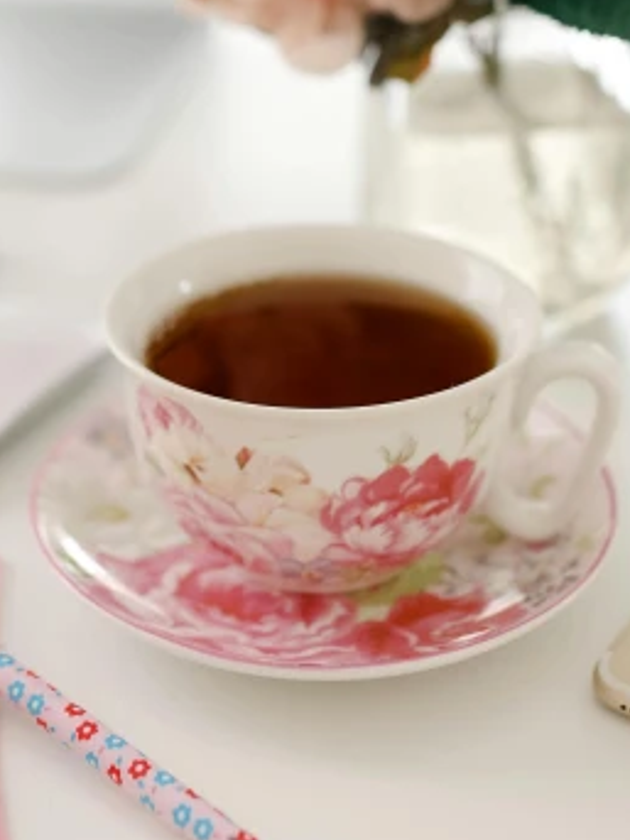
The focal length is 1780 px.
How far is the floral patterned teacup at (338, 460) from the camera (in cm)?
42.7
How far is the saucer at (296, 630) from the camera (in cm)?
44.2
